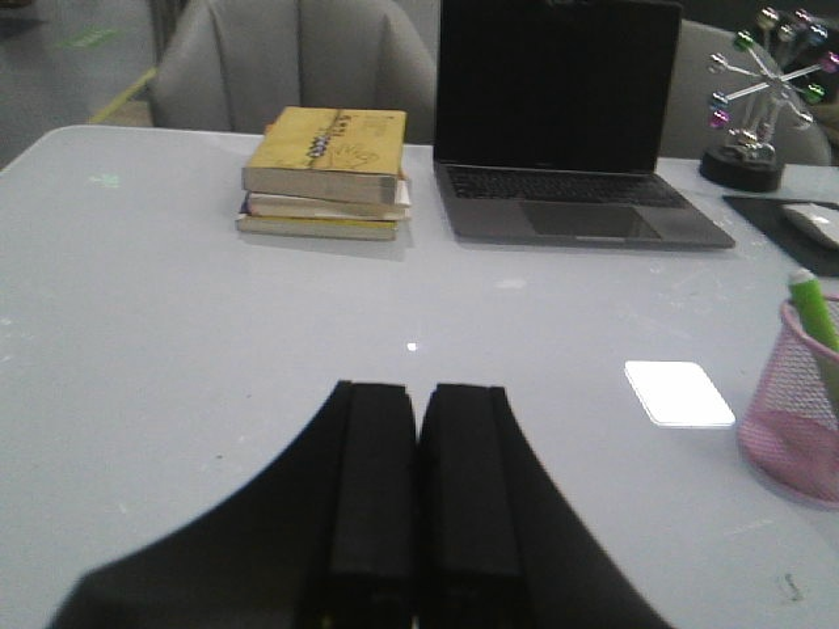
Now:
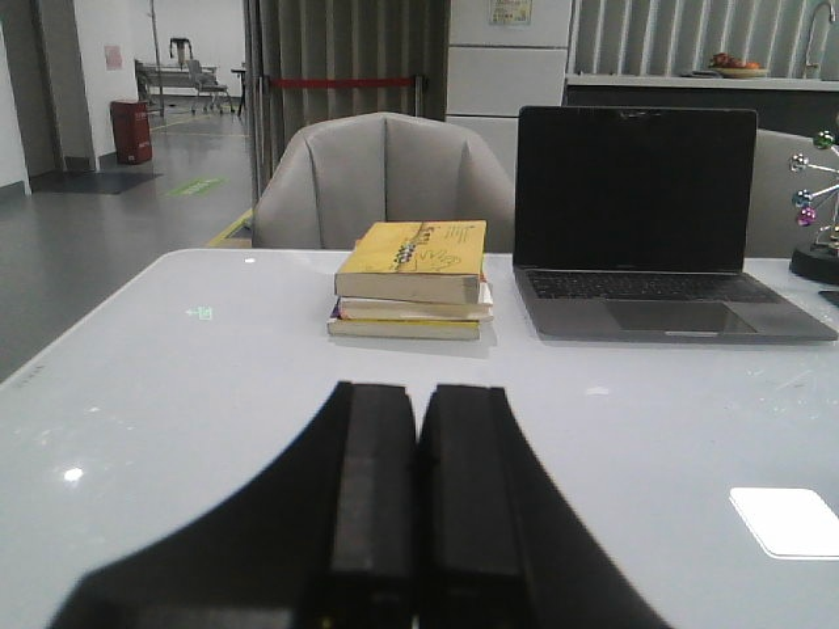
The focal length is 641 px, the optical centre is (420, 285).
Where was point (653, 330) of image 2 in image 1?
[565, 235]
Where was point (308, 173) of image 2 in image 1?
[212, 42]
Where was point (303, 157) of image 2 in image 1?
[205, 24]
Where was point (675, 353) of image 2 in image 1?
[584, 257]
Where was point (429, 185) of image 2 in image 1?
[348, 62]
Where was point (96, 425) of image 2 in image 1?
out of view
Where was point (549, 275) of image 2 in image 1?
[469, 172]
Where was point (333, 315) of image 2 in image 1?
[242, 210]
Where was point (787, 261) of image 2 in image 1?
[697, 163]
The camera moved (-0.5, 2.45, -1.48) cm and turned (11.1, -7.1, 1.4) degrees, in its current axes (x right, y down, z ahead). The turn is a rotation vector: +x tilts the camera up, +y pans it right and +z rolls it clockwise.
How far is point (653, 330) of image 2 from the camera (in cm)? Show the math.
Same point in image 1: (565, 235)
Lens distortion: small
Corrected for the turn = (565, 235) rotated by (-11.1, 7.1, -1.4) degrees = (652, 356)
Disparity in y = 356 - 330 = 26 px
Pixels from centre = 356 - 285 = 71 px
Depth = (focal length * move down - pixels from centre * move ahead) / disparity = (641 * 2.45 - 71 * (-1.48)) / 26 = (1570.45 - (-105.08)) / 26 = 1675.53 / 26 = 64.4 cm
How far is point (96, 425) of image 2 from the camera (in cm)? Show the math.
Same point in image 1: out of view, so can't triangulate
Depth ~ 49.1 cm
